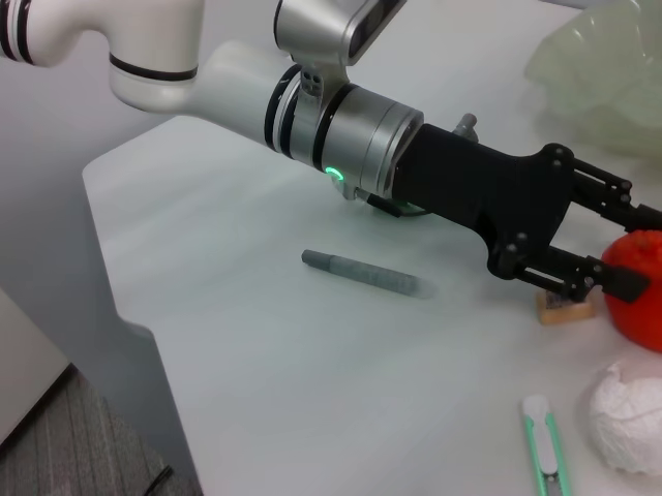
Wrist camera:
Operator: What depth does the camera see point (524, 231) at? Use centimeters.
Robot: 34.1 cm.
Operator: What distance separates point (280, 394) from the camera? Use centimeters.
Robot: 43.0 cm.
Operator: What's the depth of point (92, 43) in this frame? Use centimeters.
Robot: 83.7 cm.
